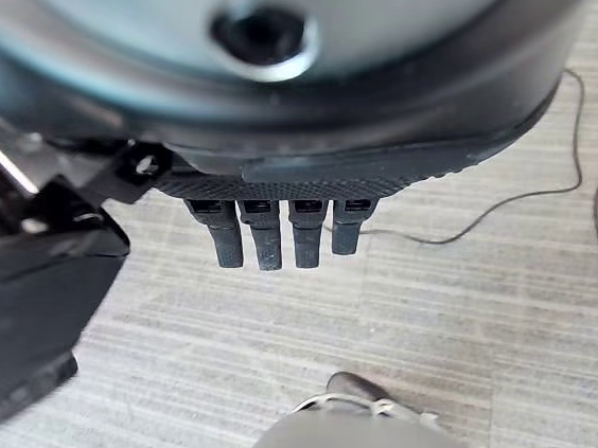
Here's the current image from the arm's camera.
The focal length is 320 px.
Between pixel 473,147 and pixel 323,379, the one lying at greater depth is pixel 323,379.
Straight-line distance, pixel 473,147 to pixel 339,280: twenty-four inches.
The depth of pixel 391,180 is three inches.
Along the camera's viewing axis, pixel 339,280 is twenty-six inches out.
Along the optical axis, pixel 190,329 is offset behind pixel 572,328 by eight inches.
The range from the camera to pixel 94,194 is three inches.
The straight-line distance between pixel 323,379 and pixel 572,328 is eighteen inches.
